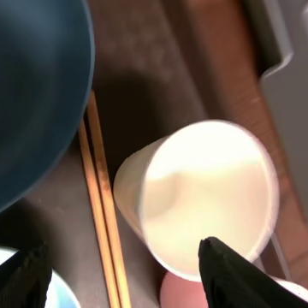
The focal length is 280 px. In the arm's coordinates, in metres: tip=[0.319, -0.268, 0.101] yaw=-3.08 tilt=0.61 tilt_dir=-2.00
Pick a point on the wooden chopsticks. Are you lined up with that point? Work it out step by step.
Wooden chopsticks: at (103, 197)
Going straight down, the gripper lands at: (73, 212)
Offset right in the picture ~ 0.020 m
Offset up in the picture ~ 0.011 m
Picture right, in the arm's axes = (cos(yaw), sin(yaw)) = (cos(-3.08), sin(-3.08)) = (-0.998, -0.062)
Picture up, in the arm's axes = (-sin(yaw), cos(yaw)) = (0.062, -0.998)
Move = offset right * picture right + offset up * picture up = 0.020 * (-0.998, -0.062) + 0.011 * (0.062, -0.998) = (-0.019, -0.012) m
Target = tip + move = (0.319, -0.268) + (-0.019, -0.012) = (0.300, -0.280) m
Length of the move = sqrt((-0.019)**2 + (-0.012)**2) = 0.022 m
Lined up (within 0.02 m)? 0.022 >= 0.02, so no
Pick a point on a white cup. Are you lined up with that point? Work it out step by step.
White cup: at (206, 192)
Going straight down, the gripper lands at: (73, 212)
Offset right in the picture ~ 0.079 m
Offset up in the picture ~ 0.015 m
Picture right, in the arm's axes = (cos(yaw), sin(yaw)) = (cos(-3.08), sin(-3.08)) = (-0.998, -0.062)
Picture up, in the arm's axes = (-sin(yaw), cos(yaw)) = (0.062, -0.998)
Move = offset right * picture right + offset up * picture up = 0.079 * (-0.998, -0.062) + 0.015 * (0.062, -0.998) = (-0.078, -0.020) m
Target = tip + move = (0.319, -0.268) + (-0.078, -0.020) = (0.241, -0.288) m
Length of the move = sqrt((-0.078)**2 + (-0.020)**2) = 0.081 m
Lined up (within 0.02 m)? 0.081 >= 0.02, so no
